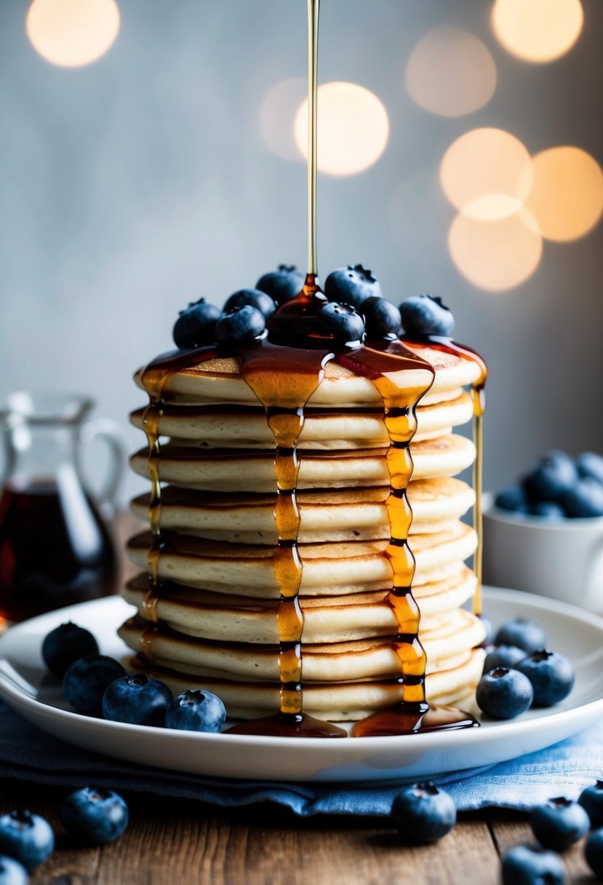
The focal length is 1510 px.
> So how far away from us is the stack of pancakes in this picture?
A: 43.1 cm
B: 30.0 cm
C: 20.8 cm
A
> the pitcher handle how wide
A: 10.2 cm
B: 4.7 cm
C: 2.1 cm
C
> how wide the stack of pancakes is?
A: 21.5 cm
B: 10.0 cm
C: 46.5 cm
B
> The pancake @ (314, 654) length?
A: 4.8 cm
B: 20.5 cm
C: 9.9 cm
C
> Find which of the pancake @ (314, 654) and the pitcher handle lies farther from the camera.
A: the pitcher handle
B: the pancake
A
